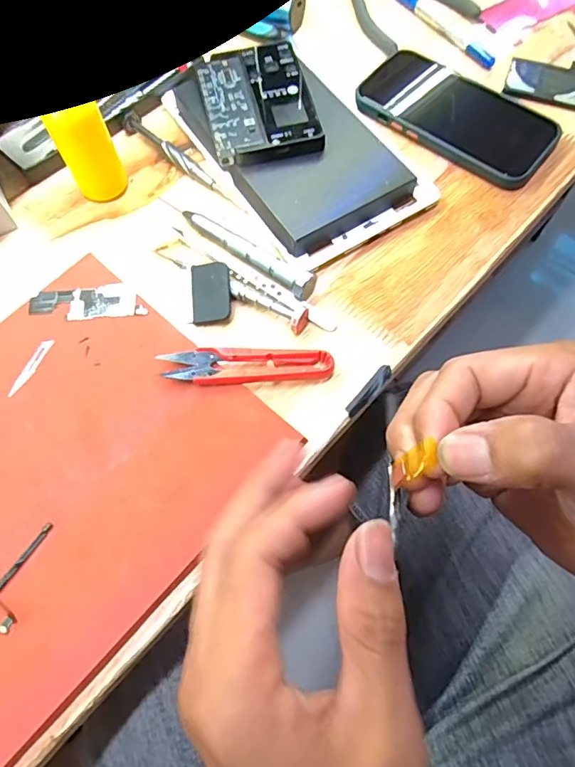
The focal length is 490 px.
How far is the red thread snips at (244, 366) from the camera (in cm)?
29.5
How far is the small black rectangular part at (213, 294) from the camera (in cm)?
31.7
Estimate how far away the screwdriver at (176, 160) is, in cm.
36.6
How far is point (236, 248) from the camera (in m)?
0.322
